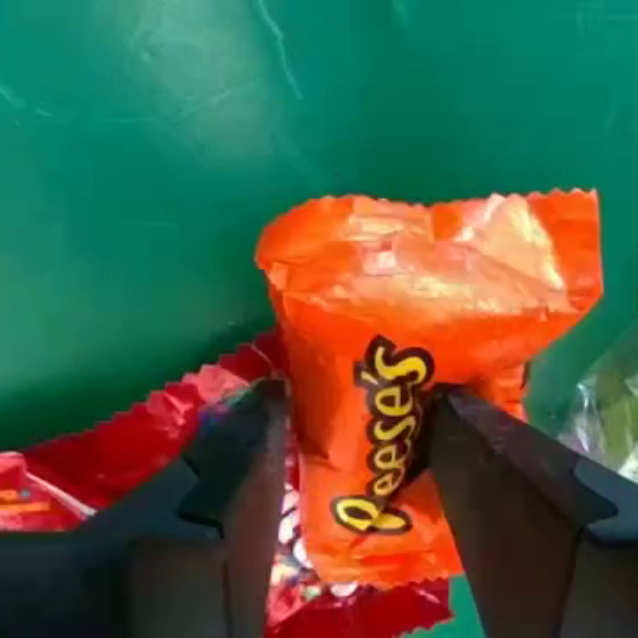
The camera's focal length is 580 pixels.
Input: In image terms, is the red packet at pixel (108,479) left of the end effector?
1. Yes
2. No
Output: 1. Yes
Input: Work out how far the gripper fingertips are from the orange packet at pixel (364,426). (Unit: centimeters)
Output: 1.8 centimeters
